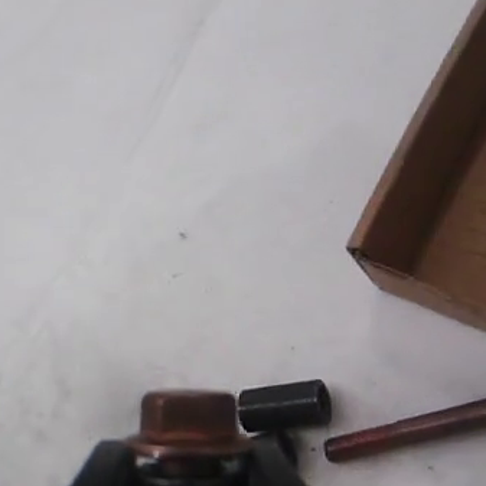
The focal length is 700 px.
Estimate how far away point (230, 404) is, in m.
0.109
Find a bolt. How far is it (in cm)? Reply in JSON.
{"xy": [189, 414], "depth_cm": 10.6}
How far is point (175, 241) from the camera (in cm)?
35.5
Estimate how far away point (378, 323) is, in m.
0.289
